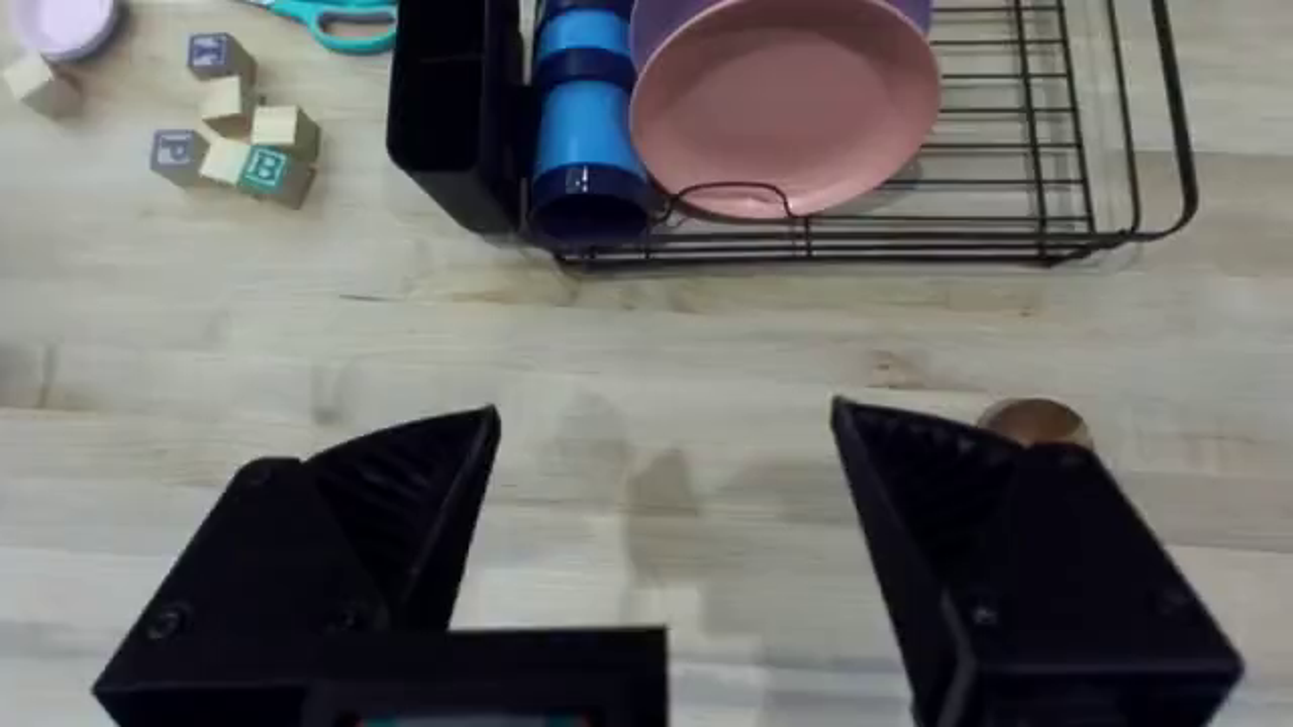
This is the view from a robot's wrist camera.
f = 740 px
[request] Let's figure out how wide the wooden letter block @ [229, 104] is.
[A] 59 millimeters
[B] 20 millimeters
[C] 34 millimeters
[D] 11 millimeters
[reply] C
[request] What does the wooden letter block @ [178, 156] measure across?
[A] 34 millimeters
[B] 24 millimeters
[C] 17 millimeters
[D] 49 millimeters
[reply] A
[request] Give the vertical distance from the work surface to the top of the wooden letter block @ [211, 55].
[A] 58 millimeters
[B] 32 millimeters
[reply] B
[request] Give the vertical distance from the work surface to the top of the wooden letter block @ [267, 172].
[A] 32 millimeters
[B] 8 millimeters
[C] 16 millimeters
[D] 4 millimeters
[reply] A
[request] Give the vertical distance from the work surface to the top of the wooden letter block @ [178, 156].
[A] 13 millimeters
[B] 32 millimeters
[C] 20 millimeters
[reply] B
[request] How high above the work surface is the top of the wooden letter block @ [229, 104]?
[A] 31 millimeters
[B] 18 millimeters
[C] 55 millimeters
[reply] A
